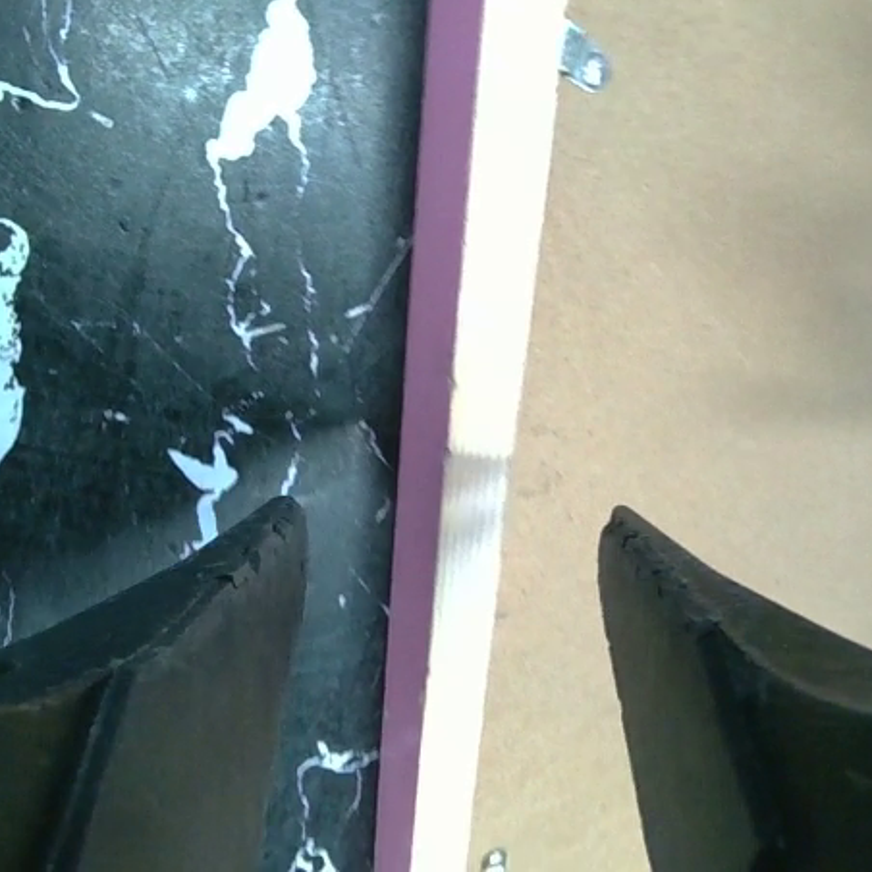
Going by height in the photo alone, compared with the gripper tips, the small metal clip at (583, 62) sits higher.
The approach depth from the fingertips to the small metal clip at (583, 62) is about 0.070 metres.
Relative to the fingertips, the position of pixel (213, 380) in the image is higher.
